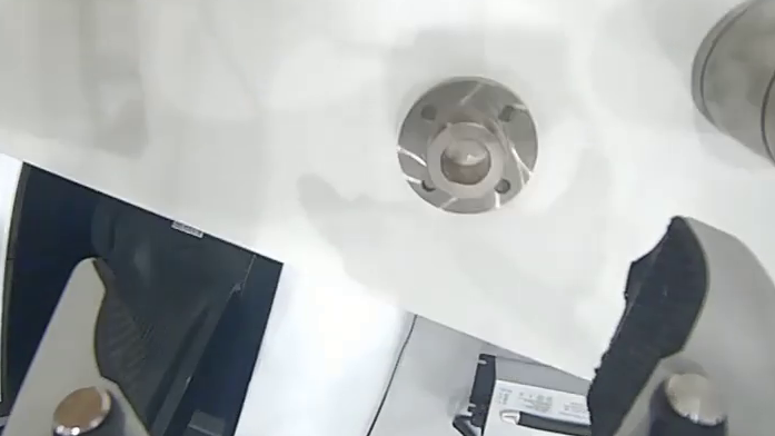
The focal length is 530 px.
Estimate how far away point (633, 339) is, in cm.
9.6
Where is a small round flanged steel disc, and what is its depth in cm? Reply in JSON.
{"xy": [470, 135], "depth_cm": 20.8}
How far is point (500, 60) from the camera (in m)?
0.204
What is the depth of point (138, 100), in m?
0.238
